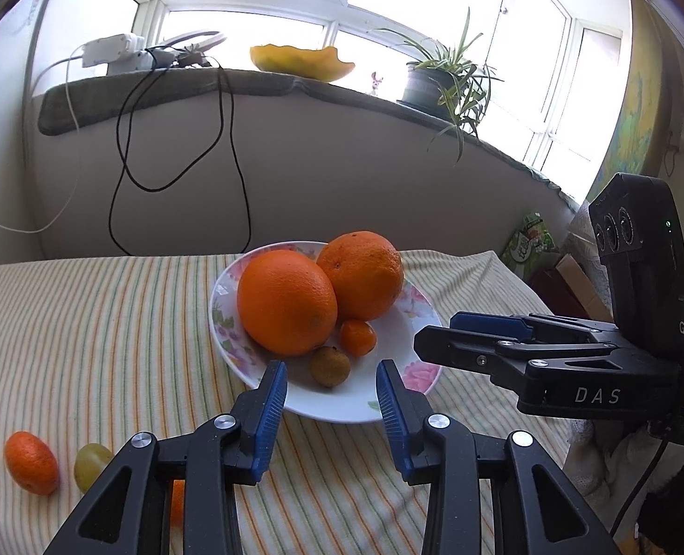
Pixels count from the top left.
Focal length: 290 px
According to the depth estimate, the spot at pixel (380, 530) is 11.1 centimeters from the camera.
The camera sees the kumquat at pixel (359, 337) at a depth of 20.2 centimeters.
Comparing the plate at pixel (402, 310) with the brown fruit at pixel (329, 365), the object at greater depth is the plate.
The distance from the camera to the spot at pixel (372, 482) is 13.7 centimeters.
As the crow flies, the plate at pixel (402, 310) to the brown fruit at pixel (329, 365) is 9.7 centimeters.
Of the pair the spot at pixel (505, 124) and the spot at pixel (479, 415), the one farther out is the spot at pixel (505, 124).
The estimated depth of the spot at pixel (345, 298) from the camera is 20.7 centimeters.
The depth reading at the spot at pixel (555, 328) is 14.7 centimeters.
